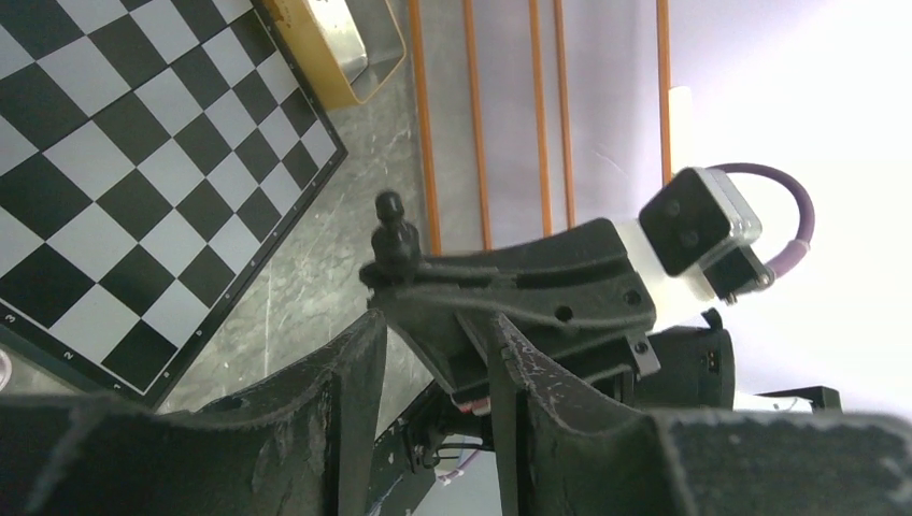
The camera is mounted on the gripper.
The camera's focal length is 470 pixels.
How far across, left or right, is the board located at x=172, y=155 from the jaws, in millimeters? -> 174 millimeters to the left
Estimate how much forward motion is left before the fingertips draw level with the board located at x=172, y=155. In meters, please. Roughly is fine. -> about 0.15 meters
